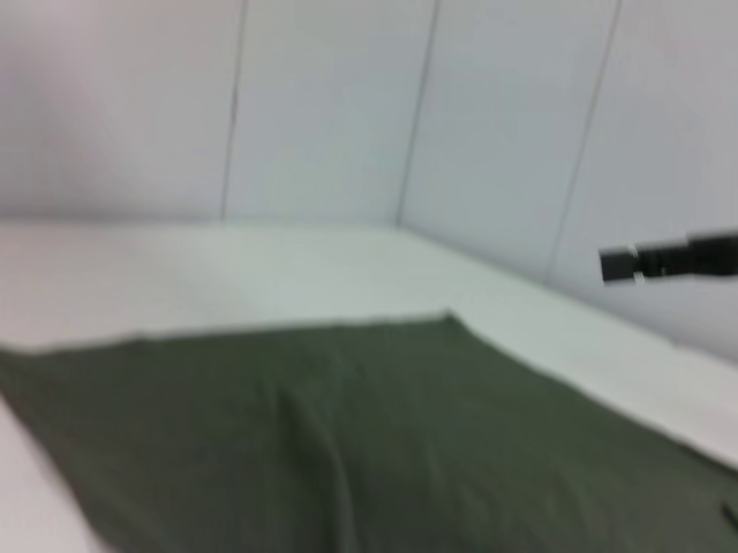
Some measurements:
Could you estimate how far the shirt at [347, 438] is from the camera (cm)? 52.4
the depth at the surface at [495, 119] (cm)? 119.5
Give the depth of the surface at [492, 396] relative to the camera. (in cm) 65.4
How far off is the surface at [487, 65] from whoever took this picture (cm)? 119.6
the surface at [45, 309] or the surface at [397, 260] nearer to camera surface at [45, 309]
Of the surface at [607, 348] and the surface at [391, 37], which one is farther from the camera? surface at [391, 37]
